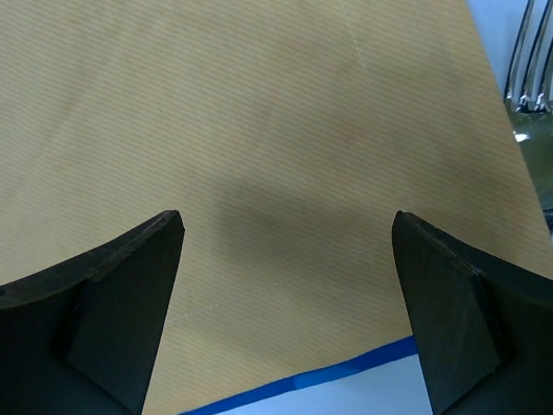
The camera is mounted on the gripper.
Input: What left-right shift would put the TCP in line with the fork near 535,122 in cm?
Output: Relative to the jaws, the side-to-side position of the fork near 535,122 is 10.3 cm to the right.
Input: How far is it, along the gripper's heading, from the fingertips to the fork near 535,122 in cm?
Output: Only counting the approach direction, the fork near 535,122 is forward of the fingertip plane by 4.1 cm.
